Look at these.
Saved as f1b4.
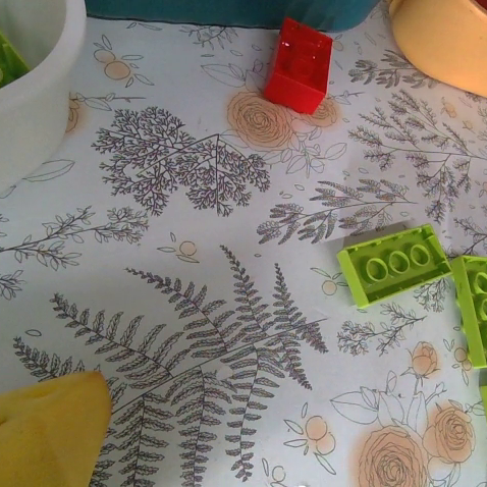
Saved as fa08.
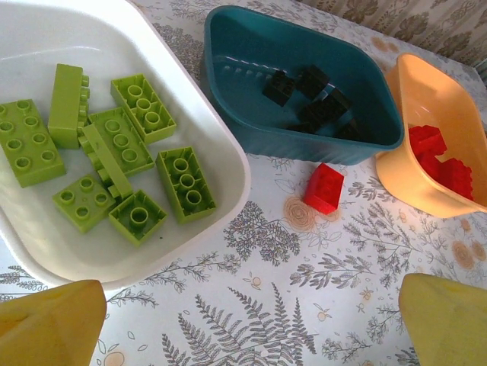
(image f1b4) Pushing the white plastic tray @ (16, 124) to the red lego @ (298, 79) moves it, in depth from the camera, farther
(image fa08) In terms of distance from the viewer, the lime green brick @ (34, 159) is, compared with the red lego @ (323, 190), closer.
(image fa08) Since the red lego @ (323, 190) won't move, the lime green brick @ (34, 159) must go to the right in the image to meet it.
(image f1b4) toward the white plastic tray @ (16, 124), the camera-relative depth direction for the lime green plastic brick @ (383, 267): closer
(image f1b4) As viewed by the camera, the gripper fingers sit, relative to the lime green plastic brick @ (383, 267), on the left.
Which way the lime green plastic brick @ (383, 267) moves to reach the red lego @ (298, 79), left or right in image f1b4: left.
